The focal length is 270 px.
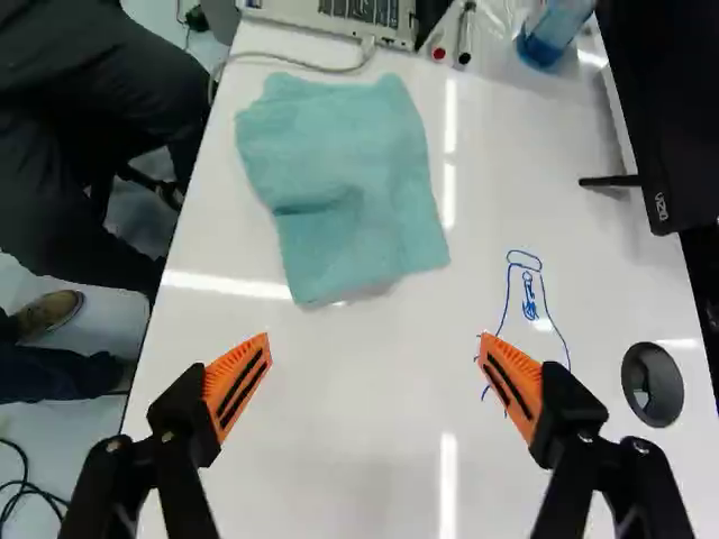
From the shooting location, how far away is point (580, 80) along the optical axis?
40.4cm

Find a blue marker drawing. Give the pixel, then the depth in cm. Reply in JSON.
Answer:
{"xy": [530, 298], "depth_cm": 28.9}

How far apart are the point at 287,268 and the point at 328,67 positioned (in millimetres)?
258

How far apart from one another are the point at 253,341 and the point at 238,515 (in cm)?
14.3

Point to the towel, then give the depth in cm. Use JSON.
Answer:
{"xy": [344, 185], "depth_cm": 24.1}

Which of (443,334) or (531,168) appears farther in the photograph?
(531,168)

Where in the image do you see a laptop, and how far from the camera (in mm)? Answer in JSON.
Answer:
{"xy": [336, 18], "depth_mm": 331}

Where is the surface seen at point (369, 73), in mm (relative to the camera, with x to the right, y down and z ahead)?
(-2, -255, 331)

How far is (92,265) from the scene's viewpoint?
528 mm

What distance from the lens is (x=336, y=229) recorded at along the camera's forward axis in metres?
0.24

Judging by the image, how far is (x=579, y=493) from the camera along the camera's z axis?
3.34 inches

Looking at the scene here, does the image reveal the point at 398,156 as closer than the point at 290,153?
No

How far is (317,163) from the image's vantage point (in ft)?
0.83

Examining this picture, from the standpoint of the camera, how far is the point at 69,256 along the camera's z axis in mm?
472

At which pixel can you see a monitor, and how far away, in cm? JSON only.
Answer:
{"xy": [662, 101], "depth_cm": 28.9}

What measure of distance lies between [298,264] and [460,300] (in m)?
0.16

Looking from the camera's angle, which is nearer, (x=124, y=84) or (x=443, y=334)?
(x=443, y=334)

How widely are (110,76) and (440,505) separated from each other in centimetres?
76.7

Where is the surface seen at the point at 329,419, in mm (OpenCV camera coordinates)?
(-34, 117, 225)

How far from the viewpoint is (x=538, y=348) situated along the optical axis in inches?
10.85

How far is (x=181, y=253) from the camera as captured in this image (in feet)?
0.79
